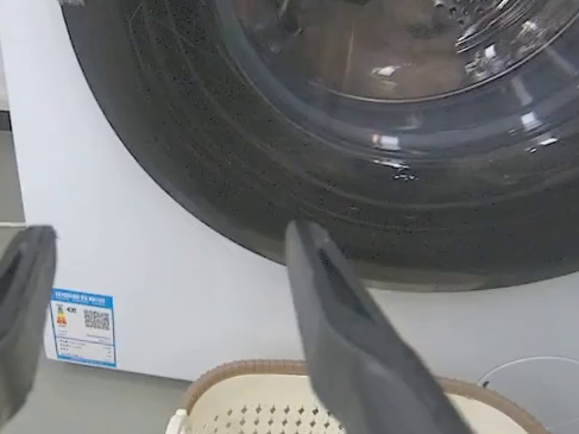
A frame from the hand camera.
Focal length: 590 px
**Compute the depth of the point at column 152, row 303 in camera coordinates. Measure in centimetres.**
In camera coordinates, the point at column 152, row 303 has a depth of 56.2 centimetres.

**What depth would a depth sensor at the camera report for the washing machine door located at column 457, row 16 (centimetres)?**
The range from the camera to the washing machine door located at column 457, row 16 is 44.1 centimetres.

**From the viewpoint of this shot, is the point at column 303, row 74 under 20 centimetres away? Reply YES or NO.**
NO

**Is the point at column 367, row 140 farther from the camera than the point at column 182, row 125, or is it the other way around?**
Between the point at column 367, row 140 and the point at column 182, row 125, the greater distance from the camera belongs to the point at column 367, row 140.

**Range to the point at column 388, row 109 (centimetres)?**
The point at column 388, row 109 lies at roughly 47.6 centimetres from the camera.

**Let me check the distance from the point at column 367, row 140 to the washing machine door located at column 457, row 16. Measure in centimetres.**
The actual distance between the point at column 367, row 140 and the washing machine door located at column 457, row 16 is close to 11.0 centimetres.

**Compute the depth of the point at column 578, row 250 in camera coordinates. Measure in centimetres.**
The point at column 578, row 250 sits 45.5 centimetres from the camera.

